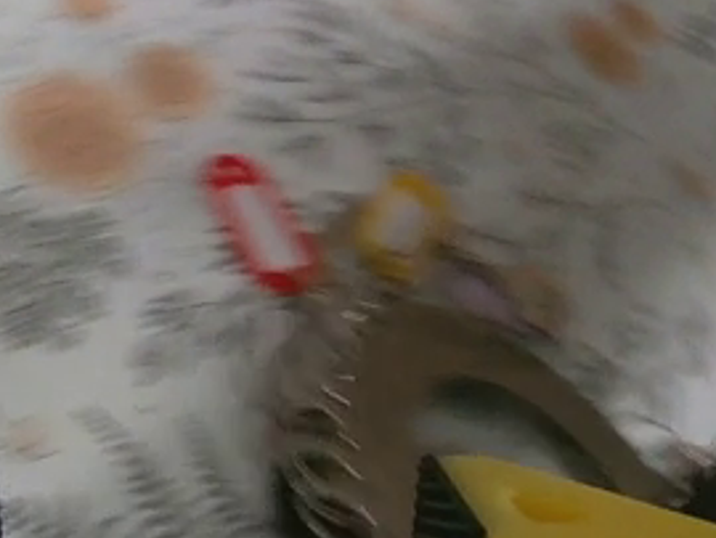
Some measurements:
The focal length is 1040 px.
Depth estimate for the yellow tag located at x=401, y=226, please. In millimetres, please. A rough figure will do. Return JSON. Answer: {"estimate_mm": 345}
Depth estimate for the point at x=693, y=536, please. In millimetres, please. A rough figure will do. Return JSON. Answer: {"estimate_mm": 81}
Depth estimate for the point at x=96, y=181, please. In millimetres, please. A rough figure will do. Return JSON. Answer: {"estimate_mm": 289}
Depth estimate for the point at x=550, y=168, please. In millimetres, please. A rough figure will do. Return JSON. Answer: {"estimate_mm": 404}
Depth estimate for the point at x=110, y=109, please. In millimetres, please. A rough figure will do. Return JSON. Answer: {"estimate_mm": 303}
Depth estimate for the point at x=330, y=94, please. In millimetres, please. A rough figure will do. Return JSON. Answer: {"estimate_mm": 359}
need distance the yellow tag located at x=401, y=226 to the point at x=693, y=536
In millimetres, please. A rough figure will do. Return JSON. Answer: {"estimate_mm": 267}
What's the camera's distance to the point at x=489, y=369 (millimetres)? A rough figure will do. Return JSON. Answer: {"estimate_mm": 330}
